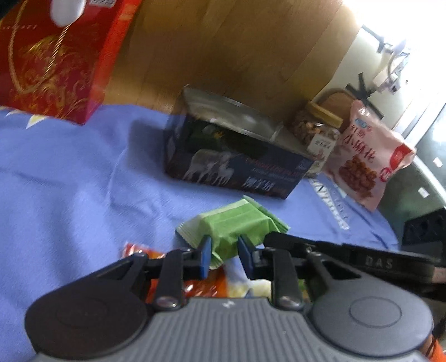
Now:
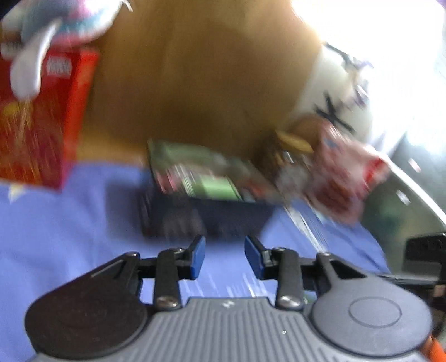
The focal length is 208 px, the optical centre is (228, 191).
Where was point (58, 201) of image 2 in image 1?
[80, 132]
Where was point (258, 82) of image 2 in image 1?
[296, 48]
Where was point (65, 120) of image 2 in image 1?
[102, 50]
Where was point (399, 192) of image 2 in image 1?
[420, 189]
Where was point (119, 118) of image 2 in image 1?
[153, 64]
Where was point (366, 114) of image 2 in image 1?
[397, 102]
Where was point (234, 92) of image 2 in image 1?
[272, 54]
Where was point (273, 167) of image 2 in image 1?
[303, 135]
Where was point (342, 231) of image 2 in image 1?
[362, 213]
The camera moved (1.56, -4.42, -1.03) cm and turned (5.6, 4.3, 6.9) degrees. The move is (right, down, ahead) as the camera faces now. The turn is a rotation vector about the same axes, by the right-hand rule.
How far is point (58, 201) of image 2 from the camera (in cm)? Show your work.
Match in image 1: (80, 132)
Lens distortion: too large to triangulate
Estimated depth ~ 20.6 cm
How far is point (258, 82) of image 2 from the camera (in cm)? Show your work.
Match in image 1: (296, 48)
Lens distortion: too large to triangulate
Estimated depth ~ 36.3 cm
